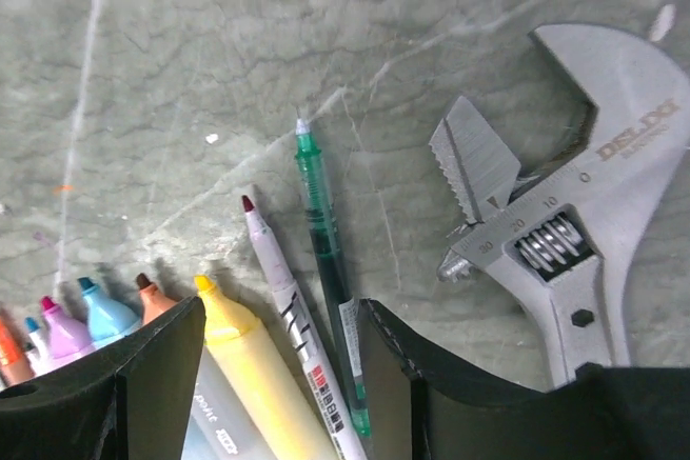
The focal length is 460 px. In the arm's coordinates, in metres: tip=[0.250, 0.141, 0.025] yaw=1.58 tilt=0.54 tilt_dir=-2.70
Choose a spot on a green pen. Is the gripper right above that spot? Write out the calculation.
Green pen: pixel (319, 221)
Where the gripper would land: (292, 291)
Offset right in the image ≈ 0.009 m
Offset up in the image ≈ 0.027 m
Image right, in the arm's axes = (cos(yaw), sin(yaw)) = (cos(1.58), sin(1.58)) = (-0.009, 1.000)
Image up, in the arm's axes = (-sin(yaw), cos(yaw)) = (-1.000, -0.009)
Move = offset right × image right + offset up × image up = 0.009 × (-0.009, 1.000) + 0.027 × (-1.000, -0.009) = (-0.027, 0.009) m
New position = tip + move = (0.250, 0.141) + (-0.027, 0.009) = (0.223, 0.150) m
Length of the move = √((-0.027)² + 0.009²) = 0.028 m
Lined up (within 0.02 m)? 0.028 ≥ 0.02, so no
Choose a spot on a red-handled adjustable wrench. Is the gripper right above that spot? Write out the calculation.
Red-handled adjustable wrench: pixel (573, 201)
Where the gripper would land: (292, 291)
Offset right in the image ≈ 0.079 m
Offset up in the image ≈ 0.039 m
Image right, in the arm's axes = (cos(yaw), sin(yaw)) = (cos(1.58), sin(1.58)) = (-0.009, 1.000)
Image up, in the arm's axes = (-sin(yaw), cos(yaw)) = (-1.000, -0.009)
Move = offset right × image right + offset up × image up = 0.079 × (-0.009, 1.000) + 0.039 × (-1.000, -0.009) = (-0.040, 0.079) m
New position = tip + move = (0.250, 0.141) + (-0.040, 0.079) = (0.210, 0.220) m
Length of the move = √((-0.040)² + 0.079²) = 0.089 m
Lined up (within 0.02 m)? 0.089 ≥ 0.02, so no
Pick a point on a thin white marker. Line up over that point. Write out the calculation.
Thin white marker: pixel (292, 327)
Where the gripper would land: (292, 291)
Offset right in the image ≈ 0.000 m
Offset up in the image ≈ -0.014 m
Image right, in the arm's axes = (cos(yaw), sin(yaw)) = (cos(1.58), sin(1.58)) = (-0.009, 1.000)
Image up, in the arm's axes = (-sin(yaw), cos(yaw)) = (-1.000, -0.009)
Move = offset right × image right + offset up × image up = 0.000 × (-0.009, 1.000) + (-0.014) × (-1.000, -0.009) = (0.014, 0.000) m
New position = tip + move = (0.250, 0.141) + (0.014, 0.000) = (0.264, 0.141) m
Length of the move = √(0.014² + 0.000²) = 0.014 m
Lined up already (within 0.02 m)? 0.014 < 0.02, so yes
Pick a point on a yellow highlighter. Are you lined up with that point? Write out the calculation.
Yellow highlighter: pixel (261, 400)
Where the gripper would land: (292, 291)
Offset right in the image ≈ -0.011 m
Offset up in the image ≈ -0.046 m
Image right, in the arm's axes = (cos(yaw), sin(yaw)) = (cos(1.58), sin(1.58)) = (-0.009, 1.000)
Image up, in the arm's axes = (-sin(yaw), cos(yaw)) = (-1.000, -0.009)
Move = offset right × image right + offset up × image up = -0.011 × (-0.009, 1.000) + (-0.046) × (-1.000, -0.009) = (0.046, -0.011) m
New position = tip + move = (0.250, 0.141) + (0.046, -0.011) = (0.296, 0.130) m
Length of the move = √(0.046² + (-0.011)²) = 0.047 m
Lined up (within 0.02 m)? 0.047 ≥ 0.02, so no
